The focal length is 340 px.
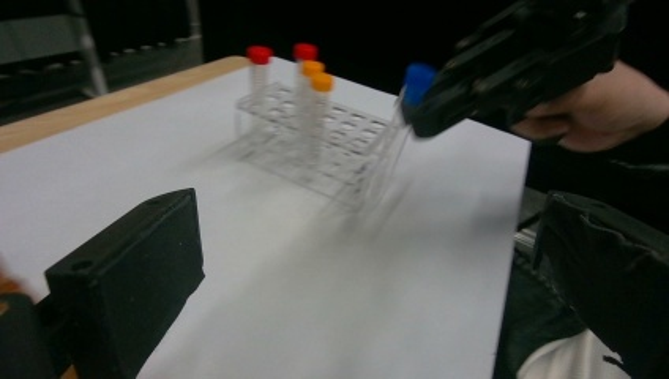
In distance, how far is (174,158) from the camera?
0.389 m

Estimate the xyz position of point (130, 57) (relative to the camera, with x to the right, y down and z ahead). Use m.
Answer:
(-1.322, -0.856, 2.199)

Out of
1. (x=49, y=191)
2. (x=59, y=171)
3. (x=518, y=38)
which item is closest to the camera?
(x=518, y=38)

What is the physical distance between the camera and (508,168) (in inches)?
18.37

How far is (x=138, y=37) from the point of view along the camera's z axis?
2.197m

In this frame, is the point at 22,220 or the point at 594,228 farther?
the point at 22,220

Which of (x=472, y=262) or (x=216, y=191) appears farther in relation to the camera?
(x=216, y=191)

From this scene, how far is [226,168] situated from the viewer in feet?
1.271

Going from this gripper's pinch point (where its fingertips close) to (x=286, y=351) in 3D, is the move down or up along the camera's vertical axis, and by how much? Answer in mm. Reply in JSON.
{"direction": "down", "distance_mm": 103}

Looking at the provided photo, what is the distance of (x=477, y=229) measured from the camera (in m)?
0.358

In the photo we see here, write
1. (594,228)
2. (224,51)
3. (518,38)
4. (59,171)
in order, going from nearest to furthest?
(594,228)
(518,38)
(59,171)
(224,51)

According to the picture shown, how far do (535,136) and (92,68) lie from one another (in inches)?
74.64

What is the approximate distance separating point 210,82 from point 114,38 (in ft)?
6.692

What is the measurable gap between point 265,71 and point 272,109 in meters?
0.041

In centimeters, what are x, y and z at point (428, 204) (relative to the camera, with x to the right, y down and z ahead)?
(10.5, 1.6, 38.2)

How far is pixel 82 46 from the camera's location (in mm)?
1504

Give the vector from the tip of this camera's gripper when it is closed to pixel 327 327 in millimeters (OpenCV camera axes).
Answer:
(-15, 94, 138)

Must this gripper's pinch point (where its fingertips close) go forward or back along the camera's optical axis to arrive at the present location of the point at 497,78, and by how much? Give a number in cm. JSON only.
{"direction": "forward", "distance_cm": 9.5}

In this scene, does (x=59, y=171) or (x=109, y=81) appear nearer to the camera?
(x=59, y=171)

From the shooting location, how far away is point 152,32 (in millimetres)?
2263

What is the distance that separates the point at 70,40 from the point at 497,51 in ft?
6.213

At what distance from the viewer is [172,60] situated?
2248mm

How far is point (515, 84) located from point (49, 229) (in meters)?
0.372

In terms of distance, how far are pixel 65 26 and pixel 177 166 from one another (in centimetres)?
162.4

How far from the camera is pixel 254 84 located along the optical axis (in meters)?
0.346

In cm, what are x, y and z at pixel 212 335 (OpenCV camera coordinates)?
(-8.5, 10.1, 23.6)

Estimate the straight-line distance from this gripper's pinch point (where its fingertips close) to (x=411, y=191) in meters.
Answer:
0.293
